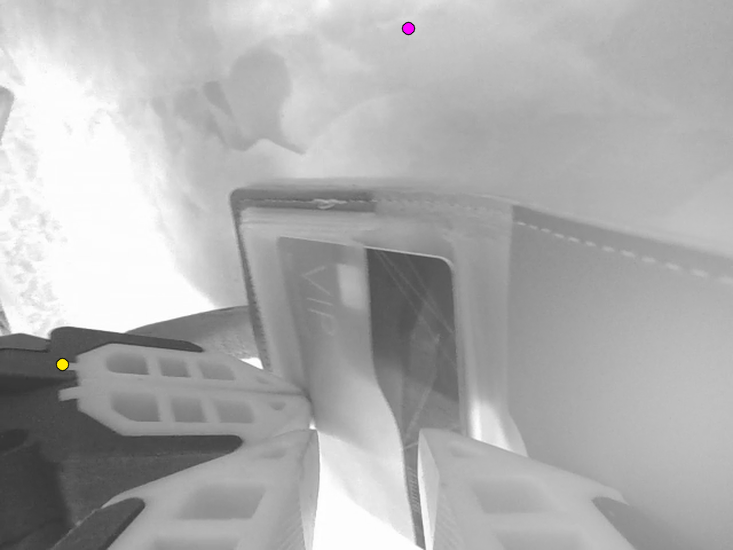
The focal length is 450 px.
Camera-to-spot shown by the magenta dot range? About 91 mm.
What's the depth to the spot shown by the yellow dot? About 107 mm.
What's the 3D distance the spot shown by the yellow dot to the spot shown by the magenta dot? About 109 mm.
